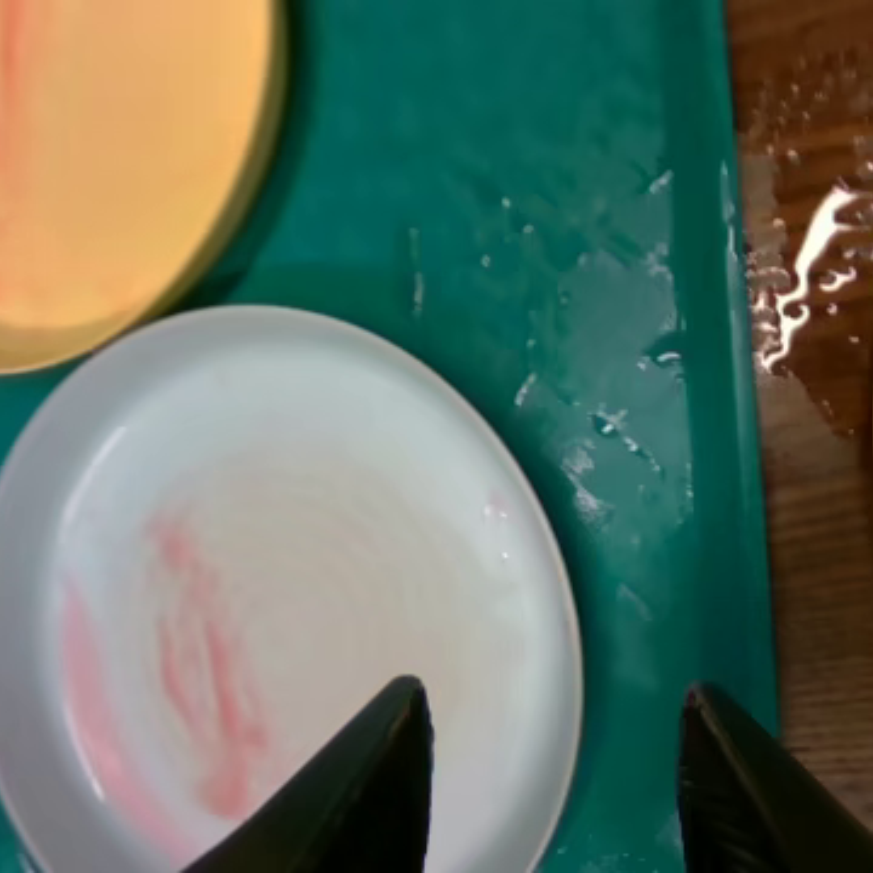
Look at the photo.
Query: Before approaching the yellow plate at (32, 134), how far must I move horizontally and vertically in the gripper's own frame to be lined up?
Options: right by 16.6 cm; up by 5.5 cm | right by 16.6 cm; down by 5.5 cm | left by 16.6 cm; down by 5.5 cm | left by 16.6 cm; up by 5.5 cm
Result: left by 16.6 cm; up by 5.5 cm
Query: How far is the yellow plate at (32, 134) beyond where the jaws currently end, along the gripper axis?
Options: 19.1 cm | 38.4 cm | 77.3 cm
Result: 19.1 cm
